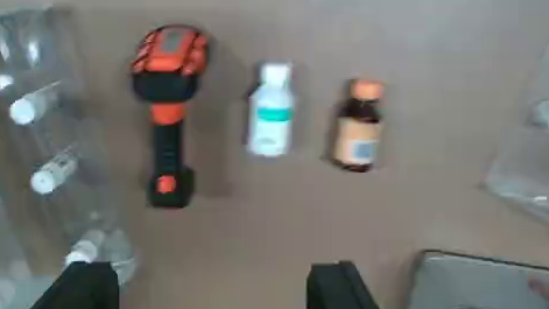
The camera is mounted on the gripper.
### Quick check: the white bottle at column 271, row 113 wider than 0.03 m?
yep

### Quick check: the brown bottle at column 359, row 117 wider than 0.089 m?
nope

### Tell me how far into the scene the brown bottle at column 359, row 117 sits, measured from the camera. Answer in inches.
approximately 19.9 in

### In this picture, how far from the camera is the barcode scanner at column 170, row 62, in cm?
approximately 42.9 cm

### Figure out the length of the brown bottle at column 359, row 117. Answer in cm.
approximately 10.1 cm

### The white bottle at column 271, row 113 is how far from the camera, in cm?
approximately 49.3 cm

